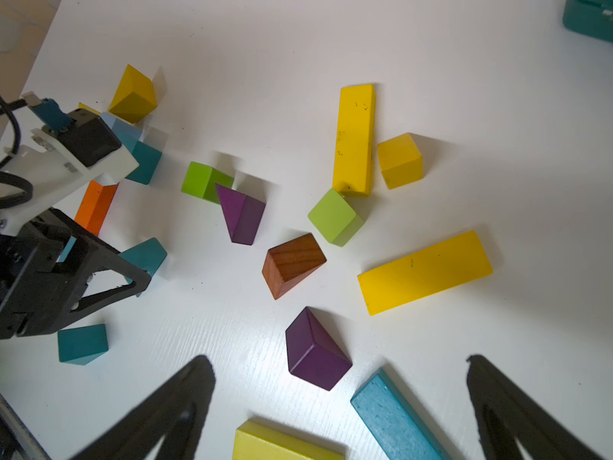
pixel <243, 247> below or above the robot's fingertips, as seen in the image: Above.
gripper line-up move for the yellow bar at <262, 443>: Left 5.9 cm, then down 14.4 cm.
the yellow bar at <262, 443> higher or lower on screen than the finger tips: Lower.
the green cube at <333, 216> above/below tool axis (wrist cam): Up 0.6 cm.
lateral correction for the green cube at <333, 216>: Left 0.3 cm.
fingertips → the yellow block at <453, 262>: 12.1 cm.
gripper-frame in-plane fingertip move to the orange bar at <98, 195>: Left 29.0 cm, then down 2.1 cm.
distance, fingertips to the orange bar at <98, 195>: 37.1 cm.
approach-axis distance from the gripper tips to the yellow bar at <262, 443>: 4.6 cm.
